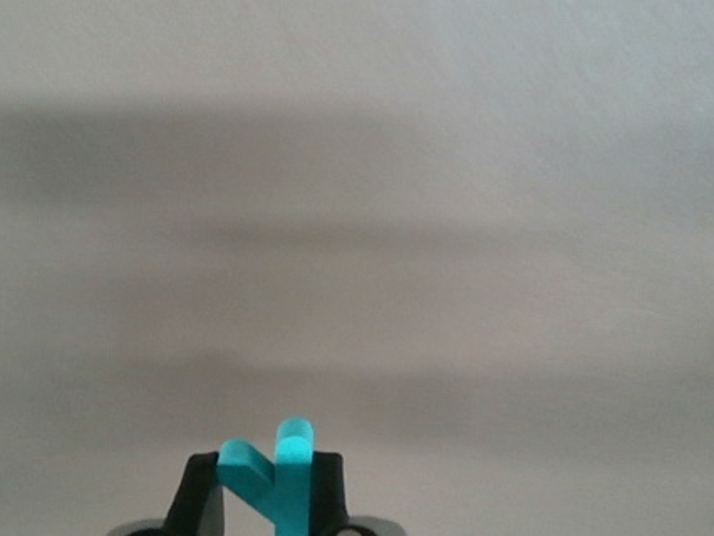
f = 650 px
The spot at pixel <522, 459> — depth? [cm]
22.9 cm

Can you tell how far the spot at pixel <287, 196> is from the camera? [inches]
7.8 in

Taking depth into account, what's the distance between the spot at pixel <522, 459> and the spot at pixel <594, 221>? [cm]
8.5 cm

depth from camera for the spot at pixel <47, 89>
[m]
0.184 m

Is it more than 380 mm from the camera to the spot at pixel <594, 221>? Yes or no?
No

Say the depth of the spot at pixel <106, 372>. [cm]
21.3 cm

